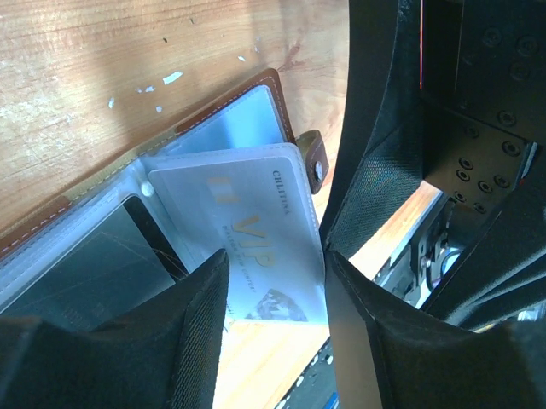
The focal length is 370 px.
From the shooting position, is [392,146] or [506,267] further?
[392,146]

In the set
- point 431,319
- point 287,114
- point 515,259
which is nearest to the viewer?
point 431,319

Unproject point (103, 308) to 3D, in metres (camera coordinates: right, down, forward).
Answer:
(-0.056, 0.034, 0.122)

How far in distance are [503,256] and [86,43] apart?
0.138m

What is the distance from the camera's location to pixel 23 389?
0.031 meters

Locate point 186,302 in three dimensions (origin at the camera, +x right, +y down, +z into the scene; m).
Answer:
(-0.020, 0.023, 0.086)

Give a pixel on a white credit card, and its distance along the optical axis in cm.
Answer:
(254, 217), 13.2 cm

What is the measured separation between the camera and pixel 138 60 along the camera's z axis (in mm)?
129

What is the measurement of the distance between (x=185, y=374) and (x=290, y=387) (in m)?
0.207

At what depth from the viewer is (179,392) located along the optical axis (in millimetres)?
69

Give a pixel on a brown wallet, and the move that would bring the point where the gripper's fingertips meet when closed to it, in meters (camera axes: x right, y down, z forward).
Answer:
(241,97), offset (-0.017, -0.068, 0.016)

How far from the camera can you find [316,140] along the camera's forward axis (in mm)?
194

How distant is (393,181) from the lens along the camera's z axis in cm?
14.9

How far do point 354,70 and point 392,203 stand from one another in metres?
0.060

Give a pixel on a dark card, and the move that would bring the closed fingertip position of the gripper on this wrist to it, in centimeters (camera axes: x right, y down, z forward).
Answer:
(84,273), offset (-6.2, 0.1, -3.4)

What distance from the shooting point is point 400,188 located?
156 mm

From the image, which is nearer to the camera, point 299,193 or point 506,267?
point 506,267

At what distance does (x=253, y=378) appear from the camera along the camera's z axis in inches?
8.51

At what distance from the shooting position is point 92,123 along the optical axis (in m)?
0.121
